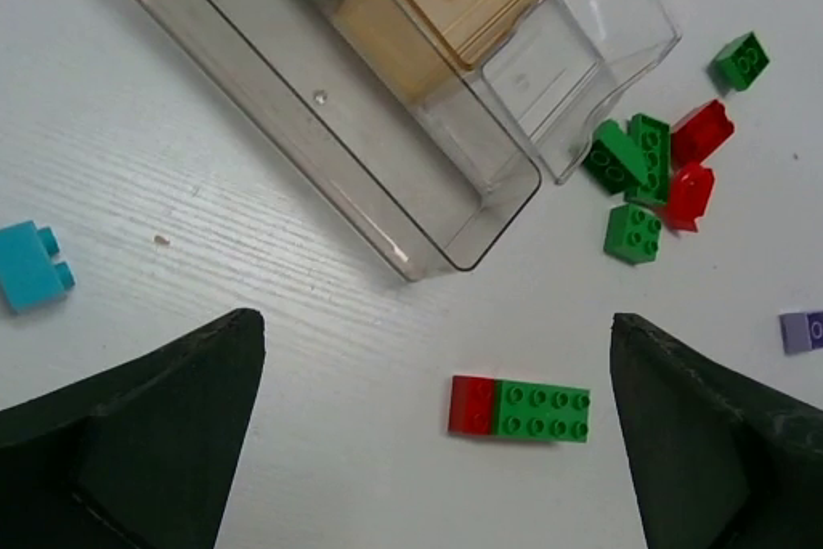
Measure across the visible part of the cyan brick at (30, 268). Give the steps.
Actual span ≈ 3.5 cm
Opposite edges: (11, 225), (47, 304)
Span in the image = √((47 − 11)² + (304 − 225)²) = 87 px
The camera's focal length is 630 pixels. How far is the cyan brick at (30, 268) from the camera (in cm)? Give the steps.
Distance from the camera = focal length × actual span ÷ span in the image = 630 × 3.5 ÷ 87 = 25.3 cm
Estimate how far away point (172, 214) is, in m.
0.305
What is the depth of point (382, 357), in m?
0.348
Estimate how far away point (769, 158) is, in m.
0.550
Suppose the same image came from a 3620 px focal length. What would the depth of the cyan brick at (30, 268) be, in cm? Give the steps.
Distance from the camera = focal length × actual span ÷ span in the image = 3620 × 3.5 ÷ 87 = 145.6 cm
